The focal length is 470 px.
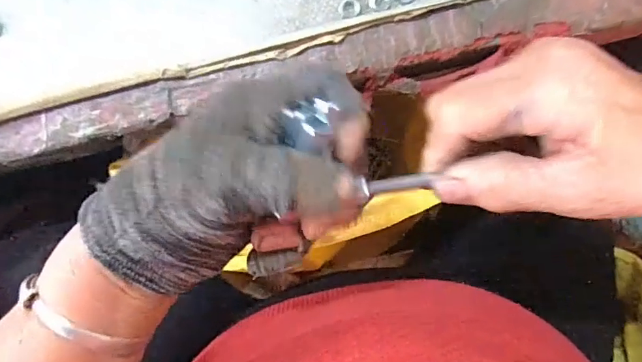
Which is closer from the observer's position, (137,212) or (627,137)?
(627,137)

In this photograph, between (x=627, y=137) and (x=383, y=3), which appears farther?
(x=383, y=3)

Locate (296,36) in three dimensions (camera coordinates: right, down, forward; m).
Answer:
(-0.016, -0.097, 0.320)

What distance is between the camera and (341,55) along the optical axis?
32.0cm

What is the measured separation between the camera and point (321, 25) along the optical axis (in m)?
0.319

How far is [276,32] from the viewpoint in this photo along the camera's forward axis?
0.322m

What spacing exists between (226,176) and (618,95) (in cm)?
15.3

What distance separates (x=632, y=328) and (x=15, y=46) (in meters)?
0.576

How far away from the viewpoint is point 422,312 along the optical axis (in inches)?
11.29

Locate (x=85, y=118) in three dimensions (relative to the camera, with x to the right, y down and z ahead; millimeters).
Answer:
(-156, -41, 321)

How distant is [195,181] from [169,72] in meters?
0.160

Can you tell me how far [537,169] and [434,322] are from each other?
0.131 meters

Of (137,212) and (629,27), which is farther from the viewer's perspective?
(629,27)

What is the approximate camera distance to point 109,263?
20.7 cm

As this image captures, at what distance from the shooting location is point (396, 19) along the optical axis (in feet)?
1.034

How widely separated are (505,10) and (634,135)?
0.174 m

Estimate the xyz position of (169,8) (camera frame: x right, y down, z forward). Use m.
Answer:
(-0.102, -0.117, 0.327)

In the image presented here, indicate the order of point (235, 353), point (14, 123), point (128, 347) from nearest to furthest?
point (128, 347) < point (235, 353) < point (14, 123)

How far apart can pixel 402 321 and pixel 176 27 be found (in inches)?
9.59

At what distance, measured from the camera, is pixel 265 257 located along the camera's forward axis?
23.2cm

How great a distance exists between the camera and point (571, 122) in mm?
173

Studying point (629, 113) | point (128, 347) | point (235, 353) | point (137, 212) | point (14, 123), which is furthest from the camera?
point (14, 123)

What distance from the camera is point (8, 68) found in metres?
0.328
